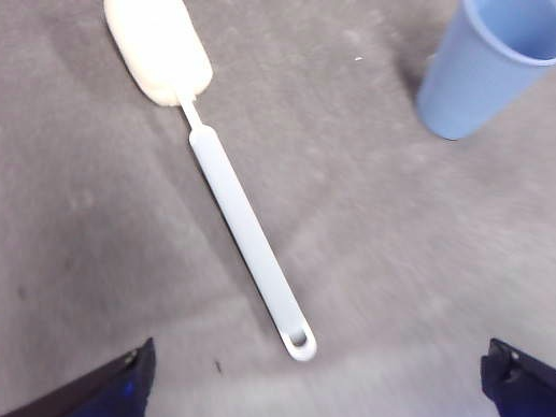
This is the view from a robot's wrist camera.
1. Before grasping, the arm should get the cup into the image centre. Should the camera yaw left or right?
right
2. Which border of the image, right or left, is farther from the cup?
left
